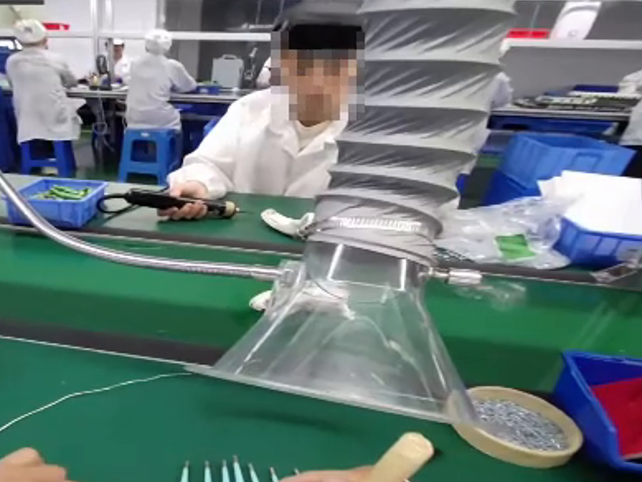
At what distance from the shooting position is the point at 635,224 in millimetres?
1053

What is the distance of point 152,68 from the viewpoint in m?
3.31

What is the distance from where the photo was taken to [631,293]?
88.8 cm

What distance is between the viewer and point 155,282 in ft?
2.04

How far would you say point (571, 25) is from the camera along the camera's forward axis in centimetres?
442.3

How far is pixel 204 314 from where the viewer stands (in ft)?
1.77

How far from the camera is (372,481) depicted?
0.23 metres

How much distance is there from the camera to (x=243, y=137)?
45.10 inches

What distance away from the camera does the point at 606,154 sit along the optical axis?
11.908 feet
